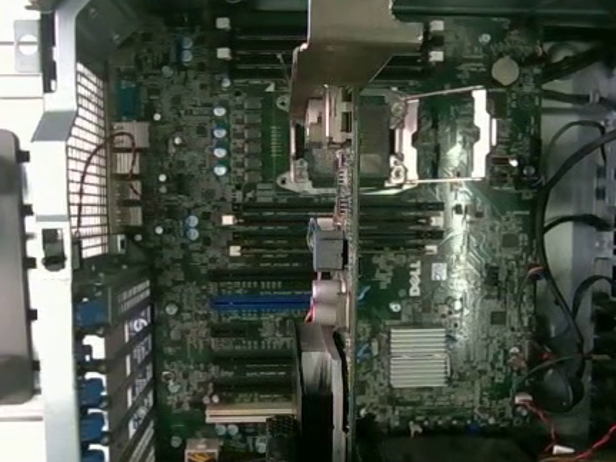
When the gpu at 333,371 and the motherboard at 257,200 are compared by distance to the camera, the closer is the gpu.
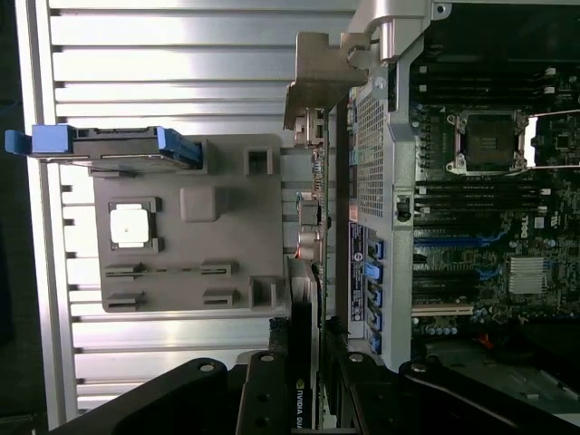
When the card at 306,308 and the spot at 228,70 are compared by distance to the camera, the closer is the card at 306,308.
